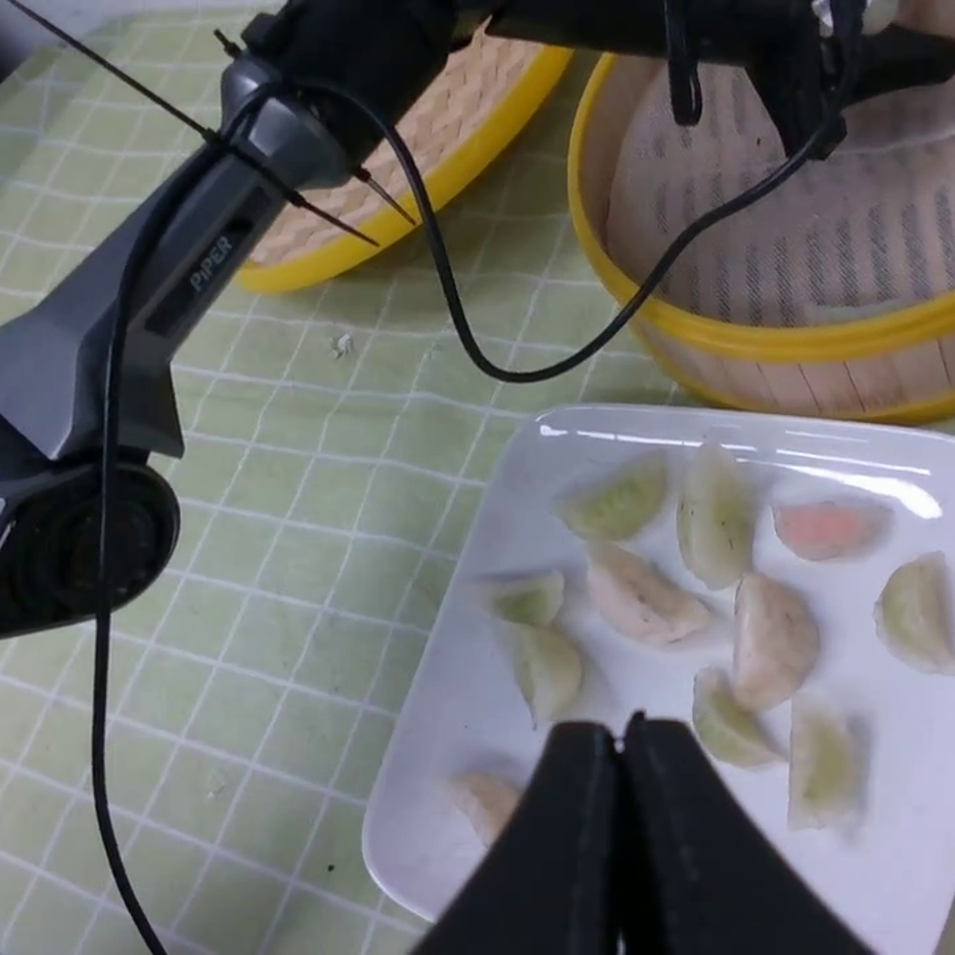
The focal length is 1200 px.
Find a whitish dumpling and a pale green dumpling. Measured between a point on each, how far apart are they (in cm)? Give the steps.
Whitish dumpling: pixel (779, 641), depth ~ 47.6 cm
Pale green dumpling: pixel (613, 506), depth ~ 52.7 cm
Gap in the image plane ~ 8.3 cm
Depth gap = 52.7 - 47.6 = 5.1 cm
Distance = sqrt(gap in the image plane**2 + depth gap**2) = sqrt(8.3**2 + 5.1**2) = 9.7 cm
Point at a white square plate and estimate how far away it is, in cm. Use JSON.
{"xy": [885, 870], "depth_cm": 43.2}
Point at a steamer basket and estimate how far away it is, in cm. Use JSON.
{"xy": [919, 362], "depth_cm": 47.4}
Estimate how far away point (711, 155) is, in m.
0.592
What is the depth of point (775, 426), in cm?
51.4
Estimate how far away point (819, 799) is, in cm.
44.6
